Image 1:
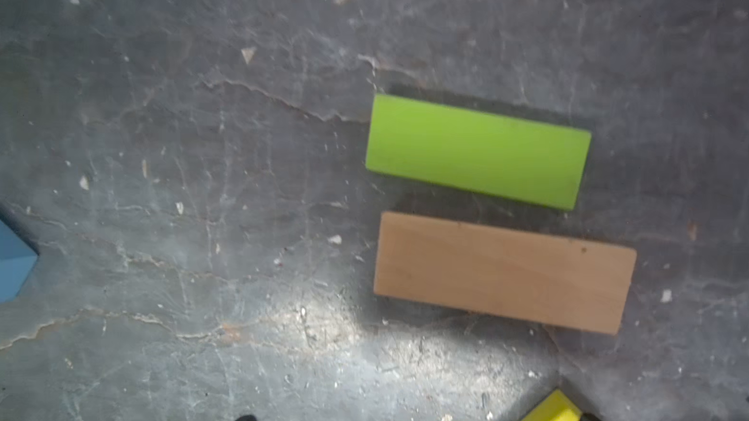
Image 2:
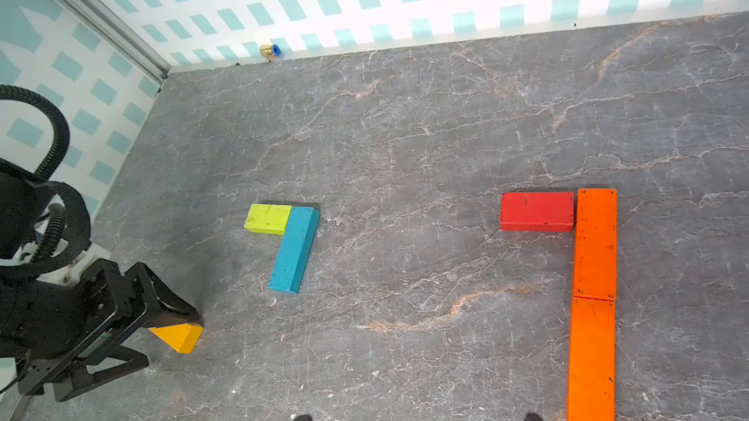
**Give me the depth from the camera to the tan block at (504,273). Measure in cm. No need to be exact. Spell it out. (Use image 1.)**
twelve centimetres

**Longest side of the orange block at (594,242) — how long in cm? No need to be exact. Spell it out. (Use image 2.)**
nine centimetres

